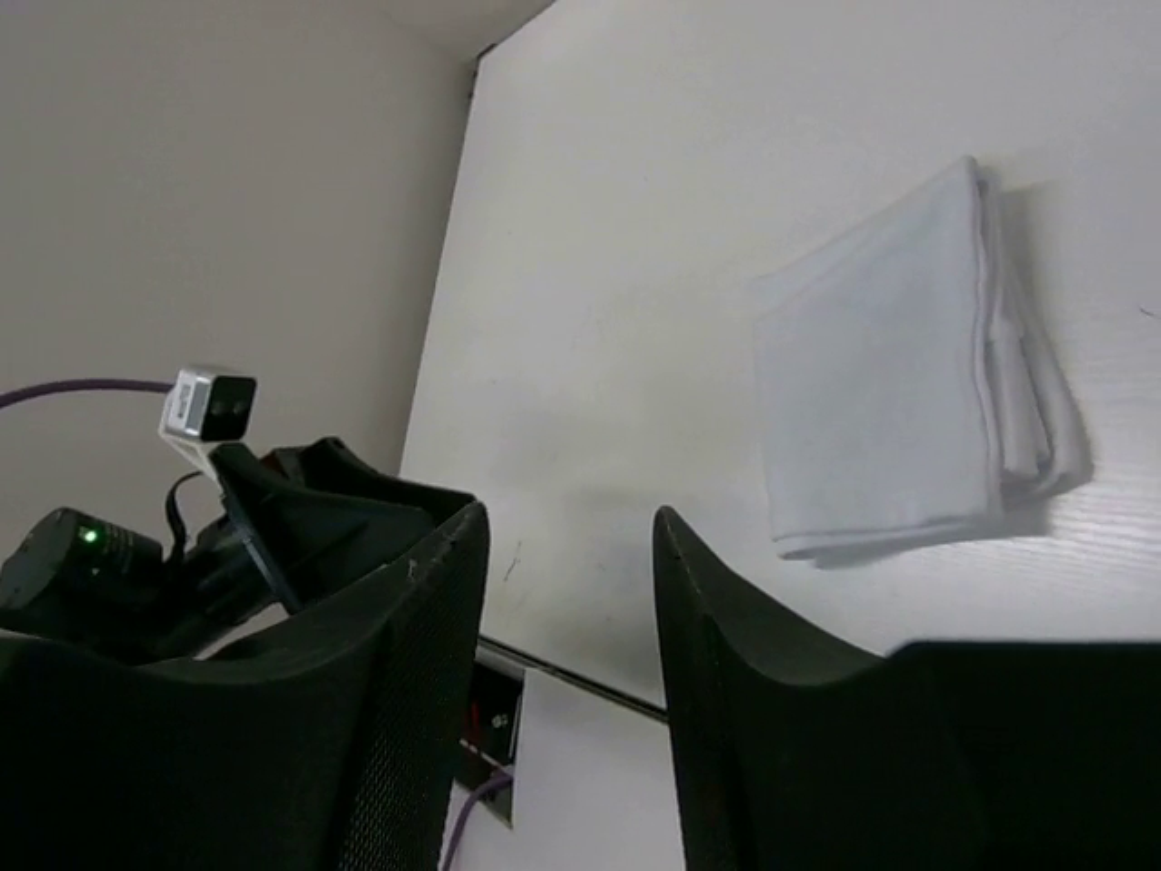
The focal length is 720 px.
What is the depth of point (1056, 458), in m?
0.33
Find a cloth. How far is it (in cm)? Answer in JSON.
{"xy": [920, 416], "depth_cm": 37.3}
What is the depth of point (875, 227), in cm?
42.4
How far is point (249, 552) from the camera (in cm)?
39.1
